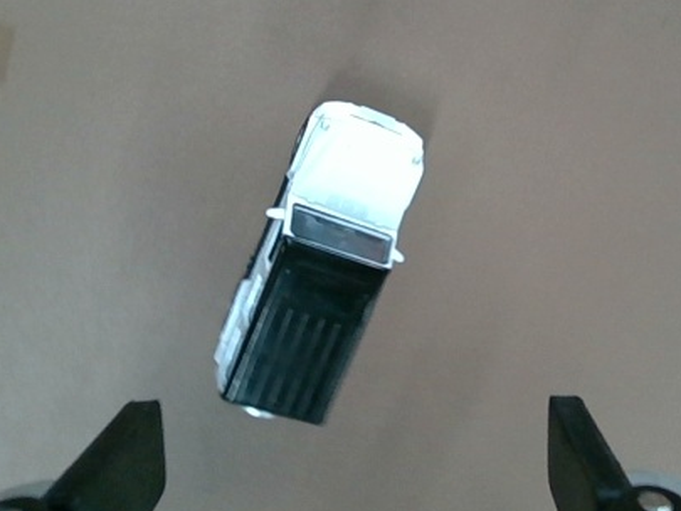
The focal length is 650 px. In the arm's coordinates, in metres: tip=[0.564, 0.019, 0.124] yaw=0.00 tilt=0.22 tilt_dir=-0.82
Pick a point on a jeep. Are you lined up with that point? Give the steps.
Jeep: pixel (320, 268)
Where the gripper would land: (336, 270)
Offset right in the picture ~ -0.007 m
Offset up in the picture ~ 0.001 m
Picture right, in the arm's axes = (cos(yaw), sin(yaw)) = (cos(0.00), sin(0.00)) = (1.000, 0.000)
Picture up, in the arm's axes = (-sin(yaw), cos(yaw)) = (0.000, 1.000)
Move = offset right * picture right + offset up * picture up = -0.007 * (1.000, 0.000) + 0.001 * (0.000, 1.000) = (-0.007, 0.001) m
New position = tip + move = (0.564, 0.019) + (-0.007, 0.001) = (0.557, 0.020) m
Length of the move = sqrt((-0.007)**2 + 0.001**2) = 0.007 m
Lined up (within 0.02 m)? 0.007 < 0.02, so yes
